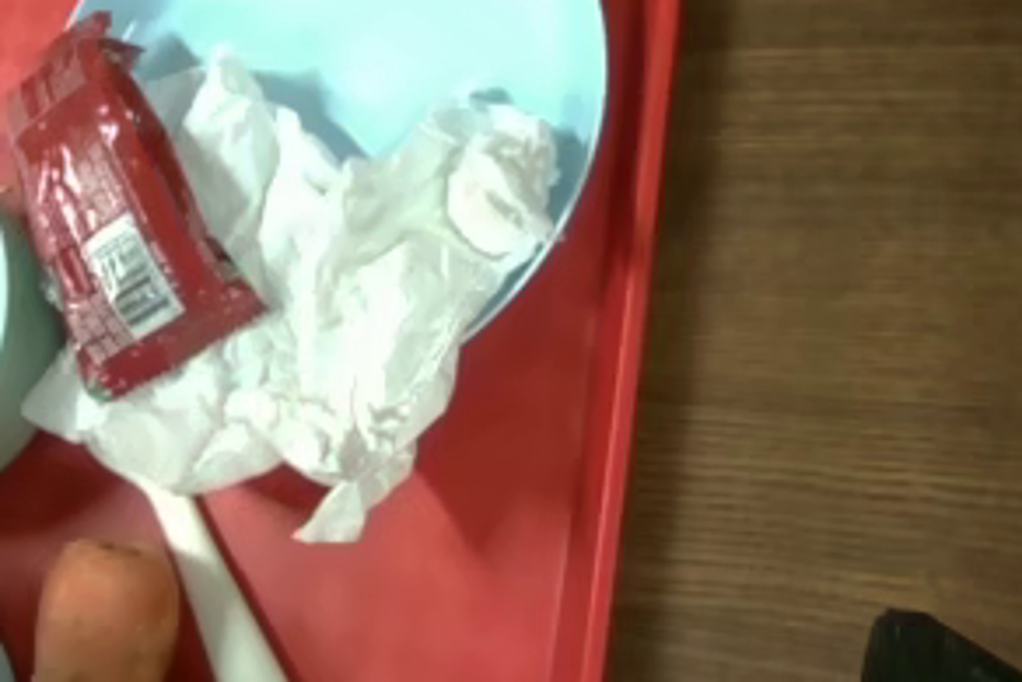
Q: Compared with the right side of the image, does the left side show more or less of the red wrapper?
A: More.
Q: Were the photo reflected across its horizontal midline, where would the red wrapper end up, right or left?
A: Left.
